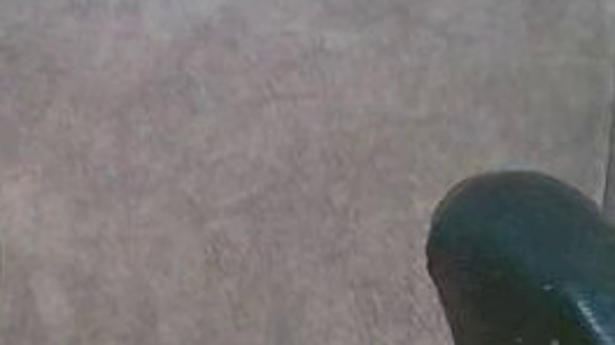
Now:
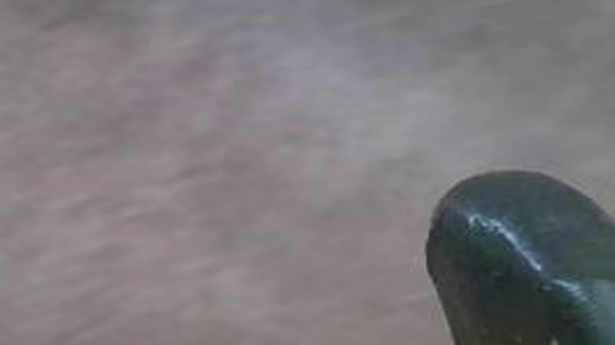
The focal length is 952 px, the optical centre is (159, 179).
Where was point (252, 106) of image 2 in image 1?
out of view
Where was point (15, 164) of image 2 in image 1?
out of view
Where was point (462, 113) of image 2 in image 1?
out of view
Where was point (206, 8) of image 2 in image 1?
out of view
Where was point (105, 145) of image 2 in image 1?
out of view
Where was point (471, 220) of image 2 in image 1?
on the gripper
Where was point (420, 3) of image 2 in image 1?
out of view
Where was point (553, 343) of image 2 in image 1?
on the gripper
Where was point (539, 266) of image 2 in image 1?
on the gripper
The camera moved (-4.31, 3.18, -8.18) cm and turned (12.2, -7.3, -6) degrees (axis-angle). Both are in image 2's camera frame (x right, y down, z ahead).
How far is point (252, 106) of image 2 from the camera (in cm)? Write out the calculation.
Match in image 1: out of view, so can't triangulate
Estimated depth ~ 47.2 cm
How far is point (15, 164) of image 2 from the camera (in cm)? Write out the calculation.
Match in image 1: out of view, so can't triangulate
Estimated depth ~ 47.5 cm
